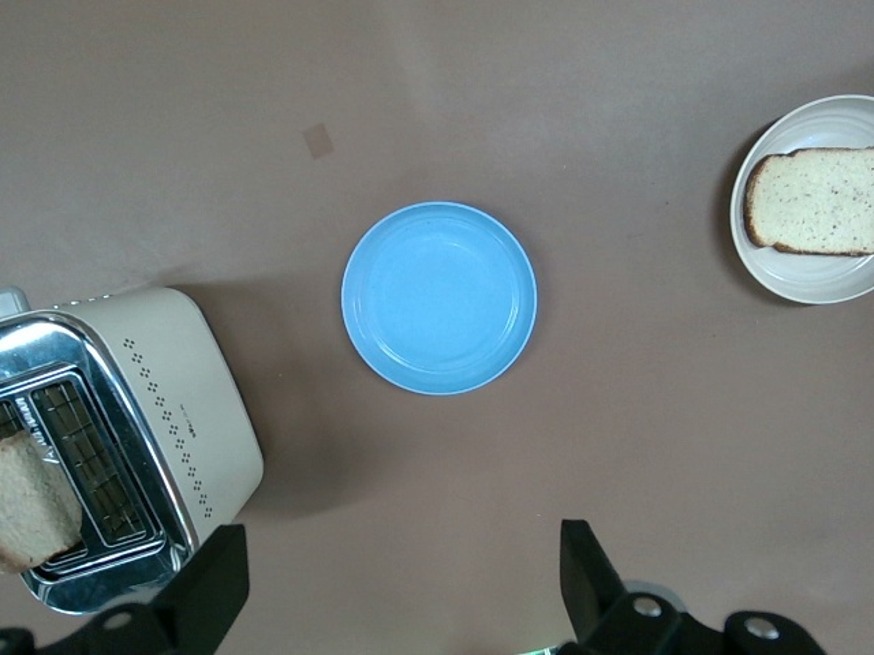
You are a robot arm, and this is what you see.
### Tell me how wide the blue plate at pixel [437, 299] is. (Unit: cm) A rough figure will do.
20 cm

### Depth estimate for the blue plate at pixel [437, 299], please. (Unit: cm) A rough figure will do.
55 cm

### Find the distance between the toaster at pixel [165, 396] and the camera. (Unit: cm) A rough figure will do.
44 cm

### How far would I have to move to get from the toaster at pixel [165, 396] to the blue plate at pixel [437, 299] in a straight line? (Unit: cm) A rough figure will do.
27 cm

